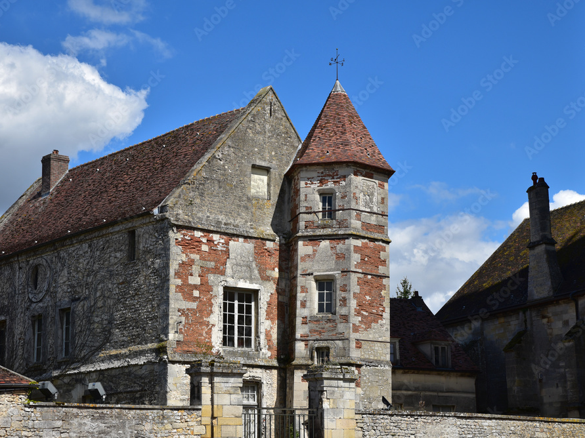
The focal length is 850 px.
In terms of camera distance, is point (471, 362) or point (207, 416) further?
point (471, 362)

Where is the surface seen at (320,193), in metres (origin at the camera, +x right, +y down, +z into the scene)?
(0.85, -0.78, 26.03)

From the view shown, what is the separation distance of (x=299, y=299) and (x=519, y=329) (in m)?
11.1

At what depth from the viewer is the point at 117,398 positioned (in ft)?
80.4

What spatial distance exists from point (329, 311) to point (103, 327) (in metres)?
6.89

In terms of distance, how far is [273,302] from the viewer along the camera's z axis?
2572 cm

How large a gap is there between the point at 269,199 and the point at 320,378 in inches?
366

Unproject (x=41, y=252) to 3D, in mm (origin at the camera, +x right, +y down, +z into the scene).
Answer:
(-8592, 1155, 28977)

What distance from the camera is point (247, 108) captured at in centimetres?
2722

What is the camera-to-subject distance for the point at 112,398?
24637 mm

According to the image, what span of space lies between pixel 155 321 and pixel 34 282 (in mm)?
7192

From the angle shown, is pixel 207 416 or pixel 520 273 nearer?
pixel 207 416

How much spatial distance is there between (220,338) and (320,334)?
2.91 meters

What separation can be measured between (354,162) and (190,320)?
22.5 ft

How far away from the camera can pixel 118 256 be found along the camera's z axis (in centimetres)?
2590

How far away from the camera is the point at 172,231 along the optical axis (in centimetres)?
2440

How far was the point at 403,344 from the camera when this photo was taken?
102 ft

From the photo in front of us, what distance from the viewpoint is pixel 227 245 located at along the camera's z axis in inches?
994

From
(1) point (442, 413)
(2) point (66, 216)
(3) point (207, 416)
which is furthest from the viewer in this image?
(2) point (66, 216)

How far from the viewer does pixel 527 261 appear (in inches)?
1349

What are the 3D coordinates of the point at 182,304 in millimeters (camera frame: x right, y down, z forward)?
(-3121, 2424, 23964)

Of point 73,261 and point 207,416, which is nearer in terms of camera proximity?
point 207,416

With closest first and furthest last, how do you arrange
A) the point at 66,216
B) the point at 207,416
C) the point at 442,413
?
the point at 207,416 → the point at 442,413 → the point at 66,216
